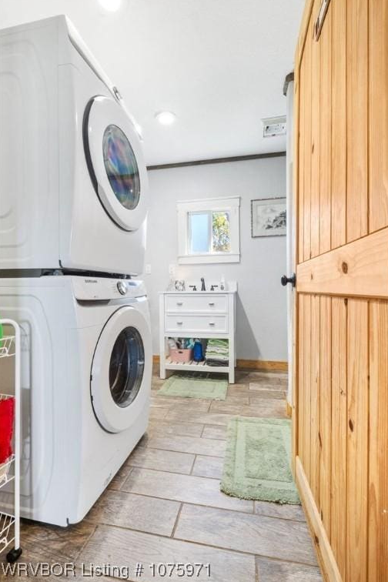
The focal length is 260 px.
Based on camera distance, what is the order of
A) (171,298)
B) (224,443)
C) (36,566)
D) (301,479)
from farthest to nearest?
1. (171,298)
2. (224,443)
3. (301,479)
4. (36,566)

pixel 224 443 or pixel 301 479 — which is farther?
pixel 224 443

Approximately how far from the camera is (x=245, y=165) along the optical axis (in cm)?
285

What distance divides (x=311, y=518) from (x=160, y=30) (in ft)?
7.66

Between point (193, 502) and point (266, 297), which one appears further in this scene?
point (266, 297)

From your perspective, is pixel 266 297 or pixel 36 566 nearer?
pixel 36 566

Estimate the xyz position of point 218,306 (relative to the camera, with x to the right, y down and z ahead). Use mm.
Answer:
(225, 139, 2439)

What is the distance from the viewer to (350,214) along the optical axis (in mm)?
594

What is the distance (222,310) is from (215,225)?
109 centimetres

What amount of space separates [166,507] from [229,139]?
2.77m

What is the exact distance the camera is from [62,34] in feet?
2.87

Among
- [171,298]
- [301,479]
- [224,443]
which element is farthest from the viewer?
[171,298]

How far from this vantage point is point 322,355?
84cm

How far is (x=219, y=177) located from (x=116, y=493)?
284cm

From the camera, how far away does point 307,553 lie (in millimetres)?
857

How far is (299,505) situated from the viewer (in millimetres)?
1055

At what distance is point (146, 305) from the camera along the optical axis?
1.40 m

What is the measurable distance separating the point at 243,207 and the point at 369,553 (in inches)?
109

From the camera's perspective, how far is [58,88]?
0.89m

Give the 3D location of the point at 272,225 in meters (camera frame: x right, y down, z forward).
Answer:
(0.83, -0.69, 2.80)

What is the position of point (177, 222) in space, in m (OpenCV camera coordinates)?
(-0.19, -0.79, 3.06)

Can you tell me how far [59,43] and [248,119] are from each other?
5.71 feet

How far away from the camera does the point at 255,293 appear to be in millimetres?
2848
